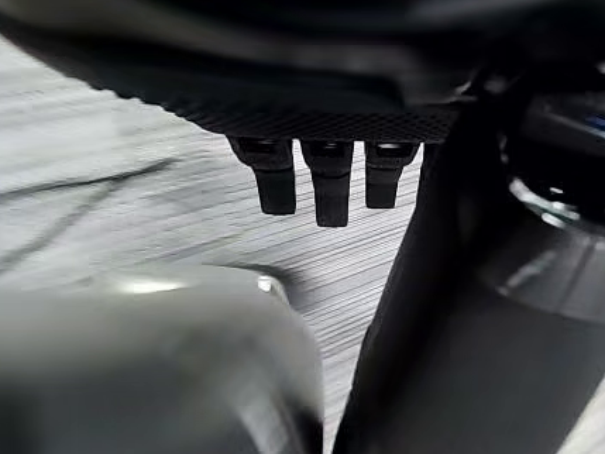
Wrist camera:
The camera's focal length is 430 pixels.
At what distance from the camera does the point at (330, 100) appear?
The depth is 2.9 in.

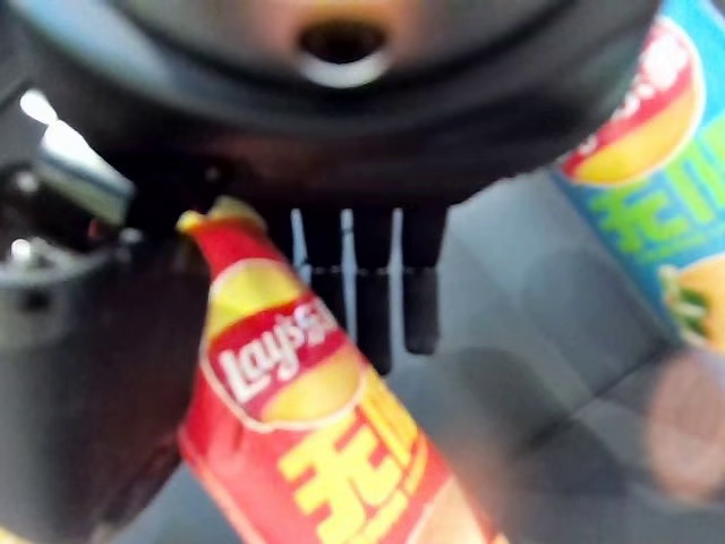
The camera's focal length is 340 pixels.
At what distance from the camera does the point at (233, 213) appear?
The depth is 3.8 in.

